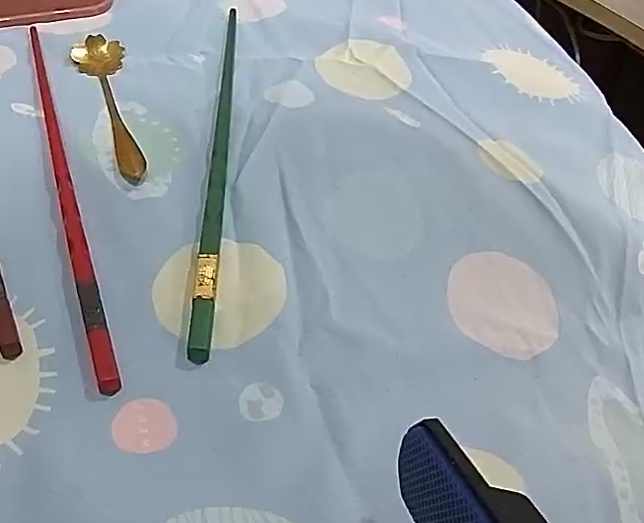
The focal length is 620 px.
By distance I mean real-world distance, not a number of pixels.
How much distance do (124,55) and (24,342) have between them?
0.184m

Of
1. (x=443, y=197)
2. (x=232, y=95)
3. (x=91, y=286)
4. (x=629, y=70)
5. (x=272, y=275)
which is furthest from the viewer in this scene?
(x=629, y=70)

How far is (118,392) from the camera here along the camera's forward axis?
0.177 m

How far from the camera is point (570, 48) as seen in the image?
1.779 feet

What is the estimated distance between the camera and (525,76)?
343 mm

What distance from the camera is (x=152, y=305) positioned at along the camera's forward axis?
0.201 metres

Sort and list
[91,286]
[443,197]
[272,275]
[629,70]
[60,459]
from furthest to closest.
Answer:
1. [629,70]
2. [443,197]
3. [272,275]
4. [91,286]
5. [60,459]

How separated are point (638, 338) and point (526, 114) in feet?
0.451

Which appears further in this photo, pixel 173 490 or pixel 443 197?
pixel 443 197

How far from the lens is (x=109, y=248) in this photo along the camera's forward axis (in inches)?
8.42

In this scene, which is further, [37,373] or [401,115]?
[401,115]

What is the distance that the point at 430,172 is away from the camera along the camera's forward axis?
0.878 ft

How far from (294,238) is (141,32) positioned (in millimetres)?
177

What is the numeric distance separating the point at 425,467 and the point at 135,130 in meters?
0.205

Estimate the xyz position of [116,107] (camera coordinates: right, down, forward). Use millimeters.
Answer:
(-94, -74, 273)

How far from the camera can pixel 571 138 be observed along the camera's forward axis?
30.9 cm

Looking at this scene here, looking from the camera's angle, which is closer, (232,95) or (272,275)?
(272,275)

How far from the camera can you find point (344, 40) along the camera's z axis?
340 millimetres

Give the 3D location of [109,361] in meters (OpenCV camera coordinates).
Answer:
(-0.064, 0.031, 0.178)

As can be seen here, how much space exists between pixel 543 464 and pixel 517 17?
0.324 m

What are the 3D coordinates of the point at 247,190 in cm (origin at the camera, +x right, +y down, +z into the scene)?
(-2.9, -2.8, 24.5)

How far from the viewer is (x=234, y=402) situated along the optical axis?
0.600 ft

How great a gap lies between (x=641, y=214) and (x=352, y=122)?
0.154 metres
